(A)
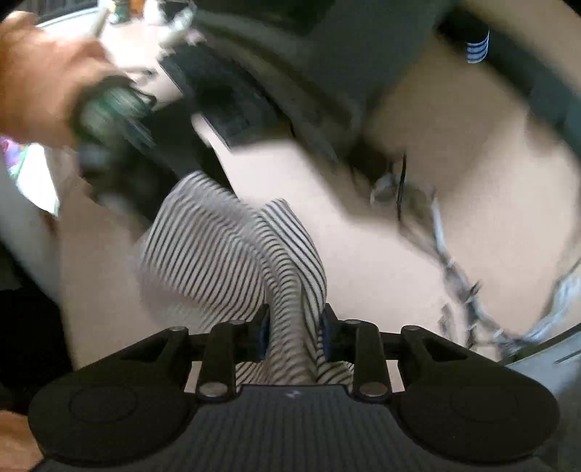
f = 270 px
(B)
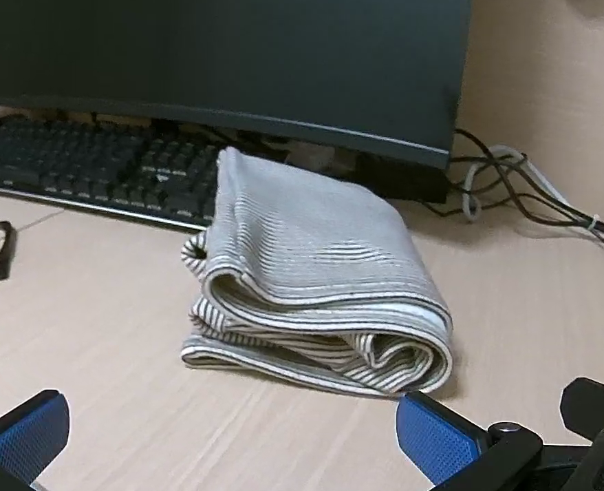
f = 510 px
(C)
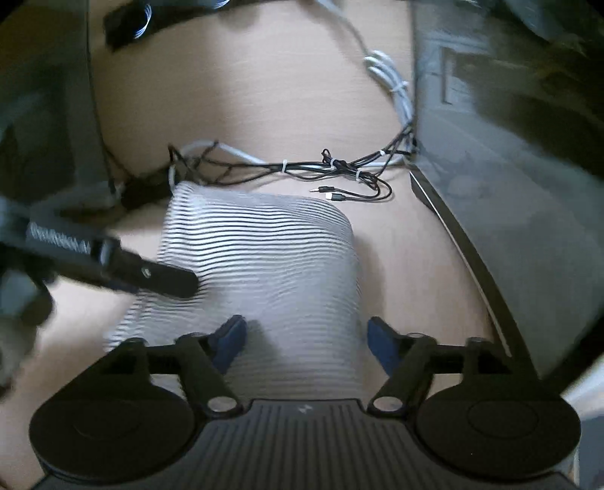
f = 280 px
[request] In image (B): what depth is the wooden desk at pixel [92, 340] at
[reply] 31.9 centimeters
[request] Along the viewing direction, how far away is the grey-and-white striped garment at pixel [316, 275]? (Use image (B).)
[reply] 30.3 centimeters
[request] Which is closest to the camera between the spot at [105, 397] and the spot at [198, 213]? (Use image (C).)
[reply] the spot at [105, 397]
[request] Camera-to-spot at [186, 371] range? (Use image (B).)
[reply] 30.4 centimeters
